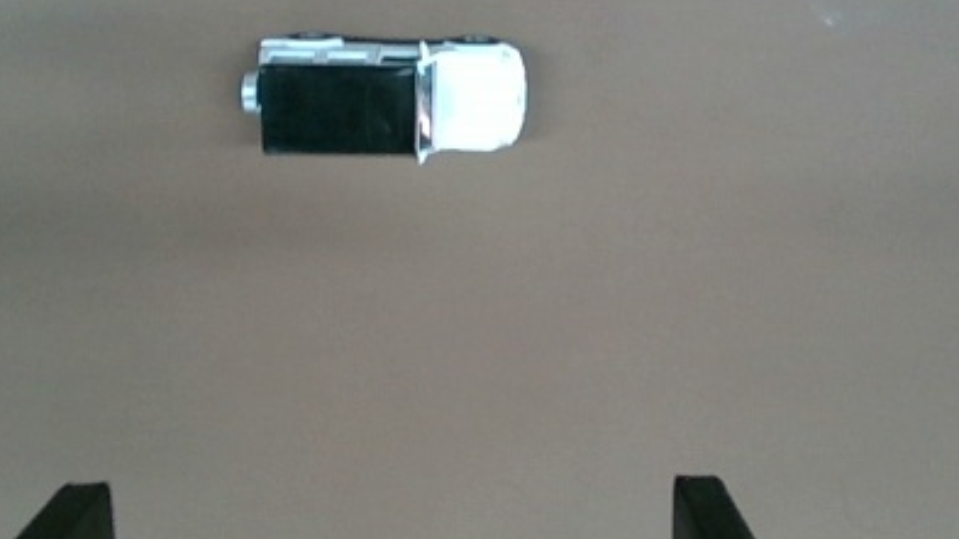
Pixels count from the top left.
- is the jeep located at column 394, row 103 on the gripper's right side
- No.
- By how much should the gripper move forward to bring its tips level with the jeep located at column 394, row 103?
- 0.269 metres.
